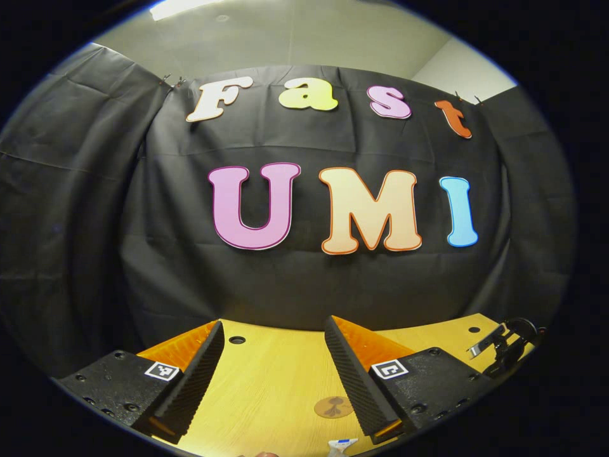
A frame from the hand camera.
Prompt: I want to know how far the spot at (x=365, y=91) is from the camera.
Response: ~74.4 cm.

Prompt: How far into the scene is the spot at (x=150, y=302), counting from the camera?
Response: ~62.6 cm.

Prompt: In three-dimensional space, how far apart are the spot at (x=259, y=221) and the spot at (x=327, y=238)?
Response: ~23.7 cm.

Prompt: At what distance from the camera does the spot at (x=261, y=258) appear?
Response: ~65.4 cm.

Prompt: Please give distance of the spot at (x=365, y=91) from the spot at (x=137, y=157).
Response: ~116.8 cm.

